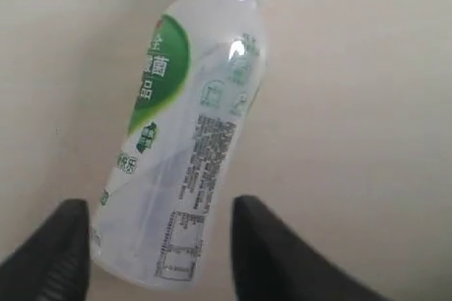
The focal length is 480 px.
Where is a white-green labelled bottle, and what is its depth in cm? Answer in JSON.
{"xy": [186, 127], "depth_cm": 23.9}
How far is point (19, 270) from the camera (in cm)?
8.3
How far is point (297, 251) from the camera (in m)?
0.09
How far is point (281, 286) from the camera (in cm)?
8.2
